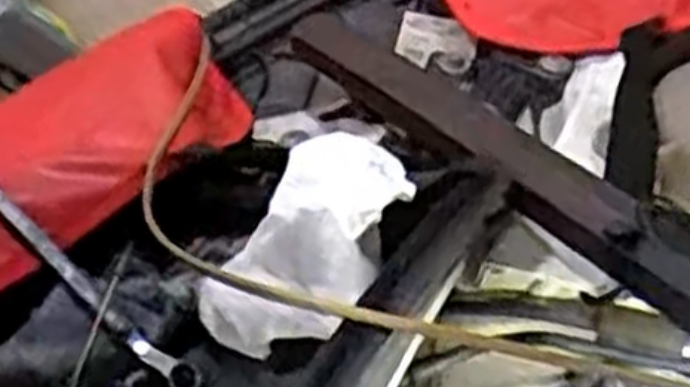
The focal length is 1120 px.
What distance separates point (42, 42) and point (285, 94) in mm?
1143

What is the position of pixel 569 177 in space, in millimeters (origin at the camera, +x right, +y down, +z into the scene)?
(99, -7, 505)

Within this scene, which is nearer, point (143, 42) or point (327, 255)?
point (327, 255)

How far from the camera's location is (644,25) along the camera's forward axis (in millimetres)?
660

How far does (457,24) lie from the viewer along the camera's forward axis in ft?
2.381

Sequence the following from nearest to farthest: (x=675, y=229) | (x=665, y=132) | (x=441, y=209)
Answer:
(x=675, y=229), (x=441, y=209), (x=665, y=132)

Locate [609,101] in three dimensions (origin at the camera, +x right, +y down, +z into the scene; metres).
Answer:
(0.149, -0.052, 0.642)

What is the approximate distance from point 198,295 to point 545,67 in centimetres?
26.2

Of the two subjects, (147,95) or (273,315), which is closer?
(273,315)

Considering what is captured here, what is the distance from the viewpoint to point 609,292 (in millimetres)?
542

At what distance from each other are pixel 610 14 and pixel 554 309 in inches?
7.61

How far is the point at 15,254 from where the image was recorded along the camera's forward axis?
1.744 feet

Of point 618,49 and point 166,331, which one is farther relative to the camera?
point 618,49

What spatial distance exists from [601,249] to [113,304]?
22.1 cm

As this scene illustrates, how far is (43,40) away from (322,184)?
1336 millimetres

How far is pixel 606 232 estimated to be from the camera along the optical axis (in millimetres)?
476

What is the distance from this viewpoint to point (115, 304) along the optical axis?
520 mm

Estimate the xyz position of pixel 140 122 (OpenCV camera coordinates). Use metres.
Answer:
(-0.110, -0.038, 0.600)

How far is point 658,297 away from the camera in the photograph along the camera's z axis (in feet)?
1.515

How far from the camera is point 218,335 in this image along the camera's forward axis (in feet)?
1.654

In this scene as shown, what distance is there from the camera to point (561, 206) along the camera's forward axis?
0.494m

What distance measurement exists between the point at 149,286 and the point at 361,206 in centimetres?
10.9

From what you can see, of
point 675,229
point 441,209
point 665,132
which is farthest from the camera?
point 665,132
